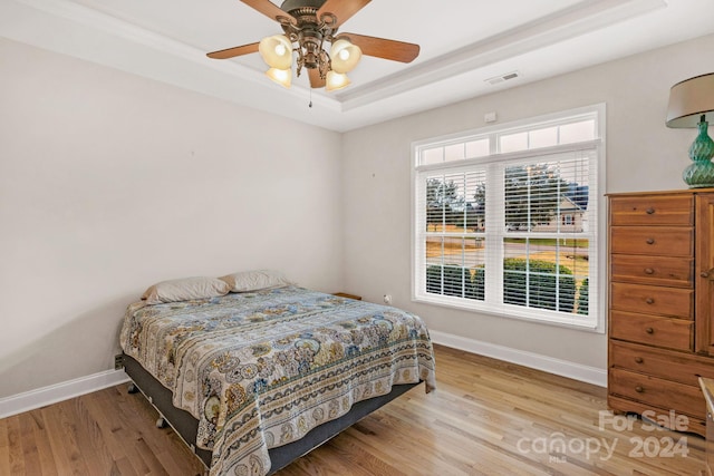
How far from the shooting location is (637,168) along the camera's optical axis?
2740 millimetres

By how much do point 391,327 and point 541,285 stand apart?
173cm

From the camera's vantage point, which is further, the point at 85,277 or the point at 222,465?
the point at 85,277

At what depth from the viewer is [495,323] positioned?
3.54 meters

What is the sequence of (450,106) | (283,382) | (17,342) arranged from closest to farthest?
(283,382) → (17,342) → (450,106)

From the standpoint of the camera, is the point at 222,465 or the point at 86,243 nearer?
the point at 222,465

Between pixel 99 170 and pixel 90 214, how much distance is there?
0.38 metres

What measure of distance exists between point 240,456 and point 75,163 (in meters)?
2.63

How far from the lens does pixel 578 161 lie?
3047mm

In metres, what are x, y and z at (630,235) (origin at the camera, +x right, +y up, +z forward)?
(1.82, 0.01, 2.35)

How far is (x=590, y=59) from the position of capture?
2.80m

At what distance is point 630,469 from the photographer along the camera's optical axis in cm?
191

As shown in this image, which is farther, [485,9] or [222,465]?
[485,9]

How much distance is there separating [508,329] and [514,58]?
95.0 inches

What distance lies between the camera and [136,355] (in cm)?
260

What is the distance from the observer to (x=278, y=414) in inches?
68.5

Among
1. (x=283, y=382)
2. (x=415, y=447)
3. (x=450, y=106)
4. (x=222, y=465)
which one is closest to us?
(x=222, y=465)

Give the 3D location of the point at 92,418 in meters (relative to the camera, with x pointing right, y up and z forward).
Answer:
(-1.85, -1.26, 2.47)

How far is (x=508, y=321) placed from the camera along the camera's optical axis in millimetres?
3455

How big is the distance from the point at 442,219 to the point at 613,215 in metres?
1.78

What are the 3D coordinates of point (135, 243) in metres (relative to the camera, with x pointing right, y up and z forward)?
(-1.95, -0.05, 3.11)

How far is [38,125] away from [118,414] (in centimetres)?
221

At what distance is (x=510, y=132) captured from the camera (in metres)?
3.44
